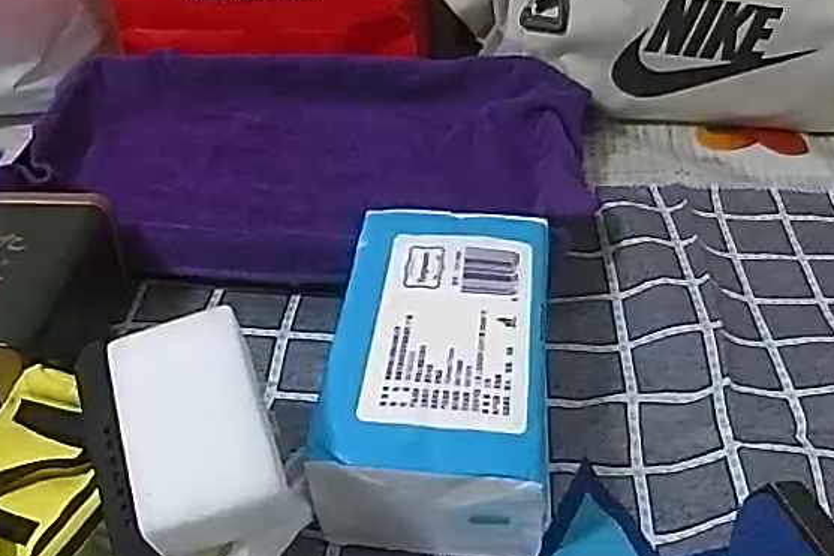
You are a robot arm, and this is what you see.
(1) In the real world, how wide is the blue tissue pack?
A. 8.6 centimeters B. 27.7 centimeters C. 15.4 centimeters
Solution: A. 8.6 centimeters
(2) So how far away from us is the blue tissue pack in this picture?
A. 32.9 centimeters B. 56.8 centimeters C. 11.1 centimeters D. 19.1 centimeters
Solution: A. 32.9 centimeters
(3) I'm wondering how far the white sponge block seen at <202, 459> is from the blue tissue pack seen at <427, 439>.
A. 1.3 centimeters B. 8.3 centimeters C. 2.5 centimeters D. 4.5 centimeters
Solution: B. 8.3 centimeters
